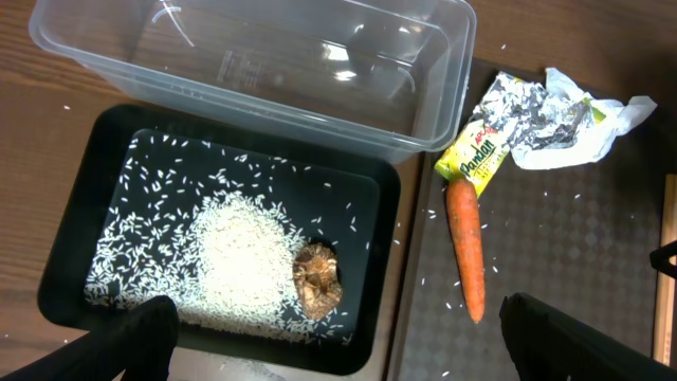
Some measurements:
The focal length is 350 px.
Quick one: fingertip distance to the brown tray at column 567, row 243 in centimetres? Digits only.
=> 34.9
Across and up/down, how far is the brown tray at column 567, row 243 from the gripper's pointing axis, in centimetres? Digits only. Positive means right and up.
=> [23.4, -13.2]
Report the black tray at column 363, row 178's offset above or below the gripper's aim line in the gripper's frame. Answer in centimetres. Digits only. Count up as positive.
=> -6.8
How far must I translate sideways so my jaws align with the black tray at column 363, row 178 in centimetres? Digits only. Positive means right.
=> 2.2
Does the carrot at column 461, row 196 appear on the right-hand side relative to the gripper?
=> yes
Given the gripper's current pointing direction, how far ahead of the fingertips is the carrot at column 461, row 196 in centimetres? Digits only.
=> 21.6
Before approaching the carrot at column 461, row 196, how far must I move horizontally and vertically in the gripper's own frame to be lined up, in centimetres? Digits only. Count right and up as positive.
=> [11.3, -7.4]
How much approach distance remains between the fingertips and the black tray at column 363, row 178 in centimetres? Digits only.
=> 24.3
